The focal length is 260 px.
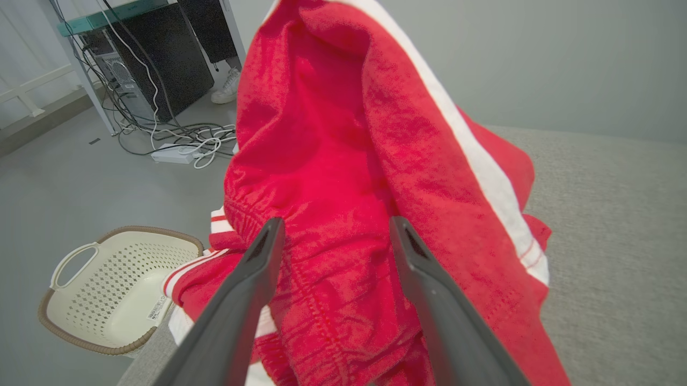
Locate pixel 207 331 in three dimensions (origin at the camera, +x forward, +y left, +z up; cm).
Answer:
(6.0, 3.1, -3.3)

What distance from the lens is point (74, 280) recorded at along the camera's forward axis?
0.508 meters

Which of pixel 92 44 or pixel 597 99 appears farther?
pixel 92 44

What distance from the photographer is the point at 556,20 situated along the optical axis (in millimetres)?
394

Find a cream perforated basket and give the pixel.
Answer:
(70, 326)

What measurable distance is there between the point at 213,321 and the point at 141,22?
1270 mm

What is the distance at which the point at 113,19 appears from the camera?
2.637 feet

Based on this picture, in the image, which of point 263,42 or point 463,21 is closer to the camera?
point 263,42

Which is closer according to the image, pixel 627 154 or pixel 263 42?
pixel 263 42

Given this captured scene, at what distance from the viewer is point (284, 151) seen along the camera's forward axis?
125 millimetres

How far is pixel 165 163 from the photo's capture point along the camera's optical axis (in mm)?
1090

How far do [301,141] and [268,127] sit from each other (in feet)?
0.054

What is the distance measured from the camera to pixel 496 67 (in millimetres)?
471

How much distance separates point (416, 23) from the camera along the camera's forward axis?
0.470 meters

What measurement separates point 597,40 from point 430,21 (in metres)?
0.259

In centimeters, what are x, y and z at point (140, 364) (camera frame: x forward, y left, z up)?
(17.9, 14.1, -12.4)

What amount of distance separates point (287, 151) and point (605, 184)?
0.833 ft

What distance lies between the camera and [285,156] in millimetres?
126
